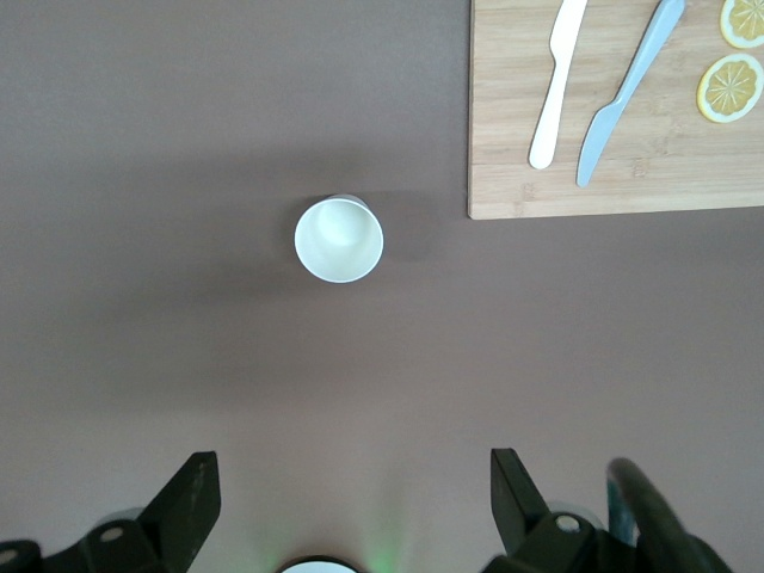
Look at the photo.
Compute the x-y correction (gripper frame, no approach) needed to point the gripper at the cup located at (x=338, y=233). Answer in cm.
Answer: 3.4 cm left / 7.9 cm up.
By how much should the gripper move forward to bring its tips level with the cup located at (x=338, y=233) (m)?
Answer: 0.328 m.
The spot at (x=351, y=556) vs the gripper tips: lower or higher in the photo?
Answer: Lower.
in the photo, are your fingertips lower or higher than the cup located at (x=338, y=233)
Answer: Lower.
